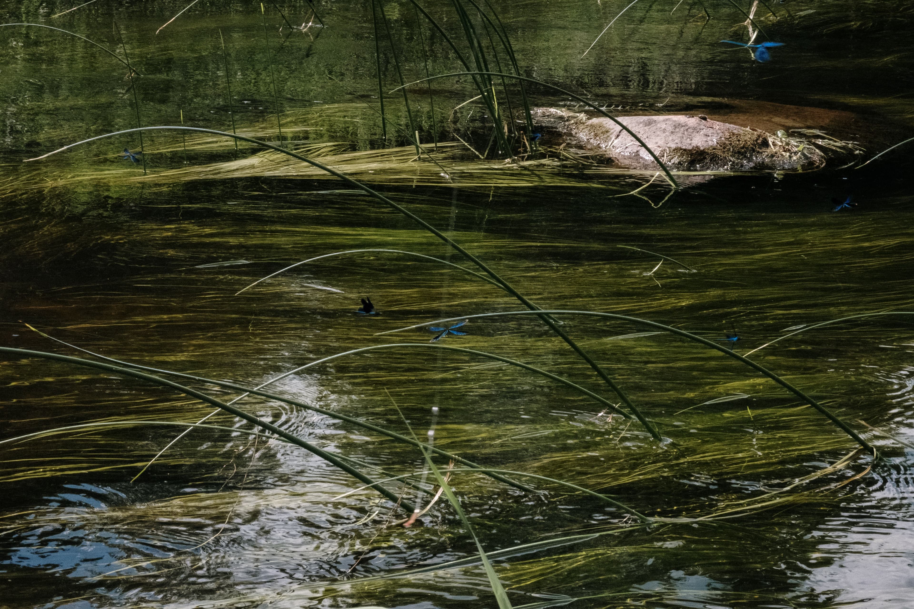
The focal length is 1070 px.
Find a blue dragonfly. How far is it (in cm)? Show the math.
Location: (759, 49)
Edges: (720, 41), (782, 46)
Size in the image = √((782 - 720)² + (46 - 41)²) = 62 px
Real size ≈ 5.8 cm
Distance = focal length · real size / size in the image = 1070 · 5.8 / 62 = 100.1 cm
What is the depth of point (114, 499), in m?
0.424
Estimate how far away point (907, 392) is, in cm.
46.3
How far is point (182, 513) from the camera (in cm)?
41.7
